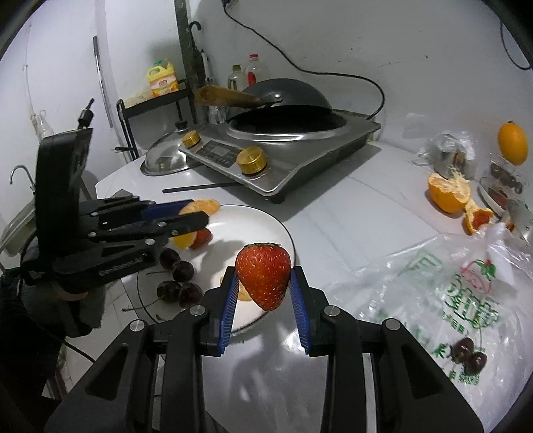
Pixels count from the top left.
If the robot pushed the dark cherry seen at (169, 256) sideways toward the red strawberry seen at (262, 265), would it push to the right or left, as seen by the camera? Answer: Right
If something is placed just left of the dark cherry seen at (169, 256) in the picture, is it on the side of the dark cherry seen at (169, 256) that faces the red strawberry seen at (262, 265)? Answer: No
